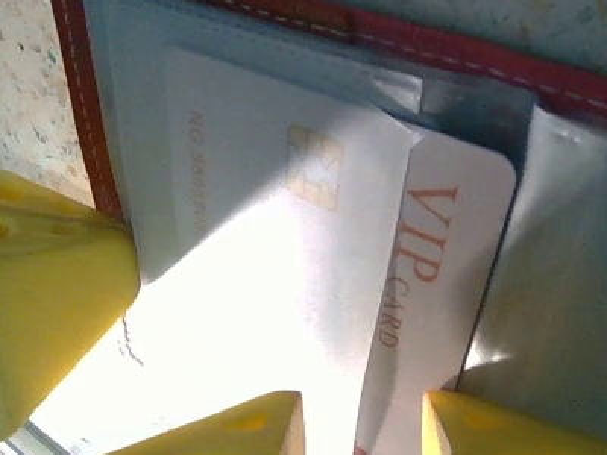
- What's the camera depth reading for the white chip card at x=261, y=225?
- Around 3.8 inches.
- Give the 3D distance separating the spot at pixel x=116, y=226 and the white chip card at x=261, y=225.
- Around 1.5 inches.
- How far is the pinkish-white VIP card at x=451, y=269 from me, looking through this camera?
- Around 3.1 inches.
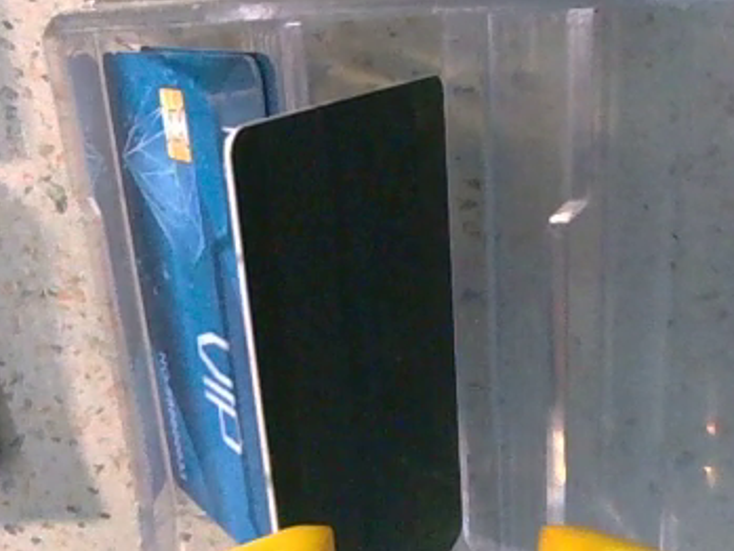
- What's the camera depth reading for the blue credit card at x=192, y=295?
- Around 5.3 inches.
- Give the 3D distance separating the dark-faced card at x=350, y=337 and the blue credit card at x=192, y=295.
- Around 1.2 inches.
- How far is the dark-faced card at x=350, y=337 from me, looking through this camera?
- Around 4.7 inches.
